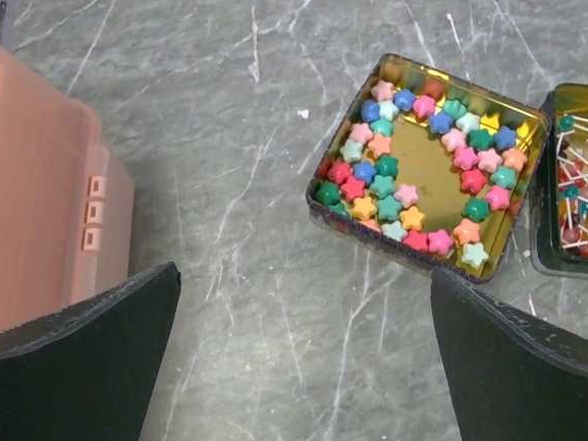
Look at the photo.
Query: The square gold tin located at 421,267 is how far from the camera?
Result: about 379 millimetres
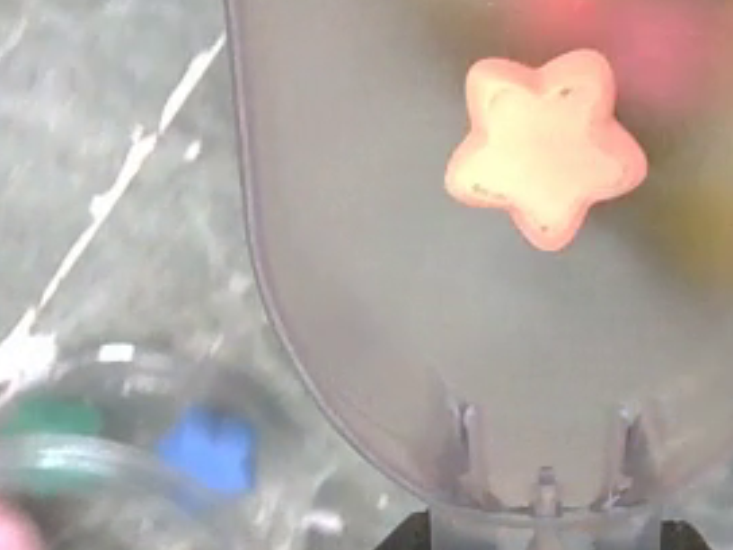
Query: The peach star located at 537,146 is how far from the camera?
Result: about 107 millimetres
